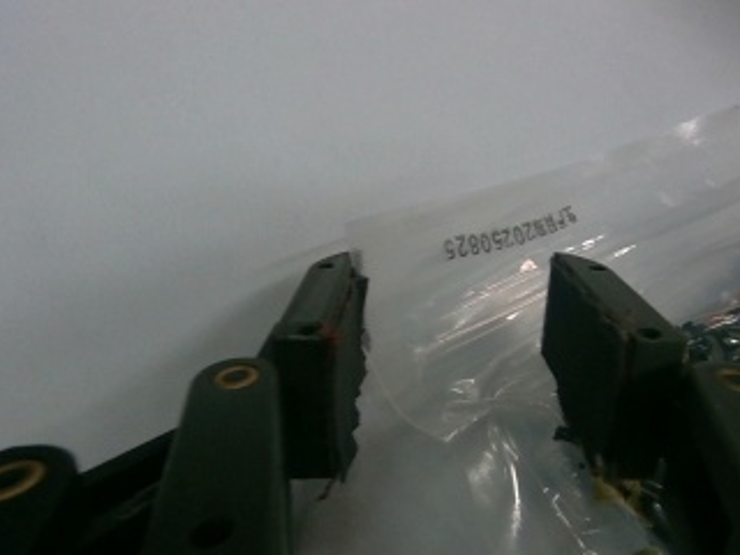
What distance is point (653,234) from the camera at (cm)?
~12.4 cm

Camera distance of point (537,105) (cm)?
~15.0 cm

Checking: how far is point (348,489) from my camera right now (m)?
~0.086 m

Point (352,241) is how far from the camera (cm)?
~11.7 cm

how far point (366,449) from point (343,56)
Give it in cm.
~11.1 cm

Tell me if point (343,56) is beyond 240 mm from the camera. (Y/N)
N

